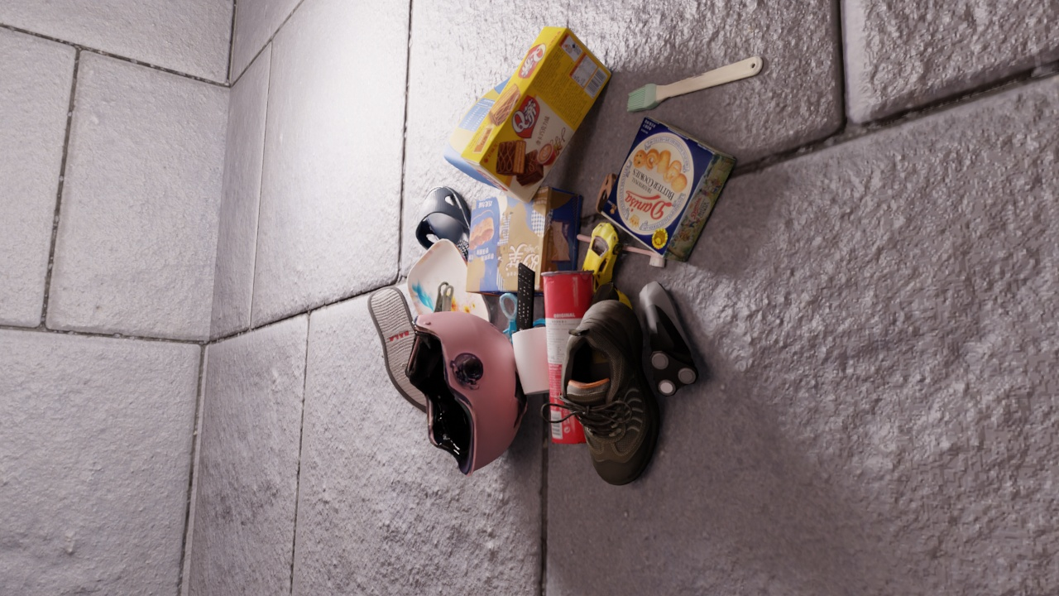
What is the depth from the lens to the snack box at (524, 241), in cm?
118.7
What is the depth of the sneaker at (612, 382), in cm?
91.2
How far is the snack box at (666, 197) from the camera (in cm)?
96.9
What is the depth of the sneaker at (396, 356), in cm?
143.0
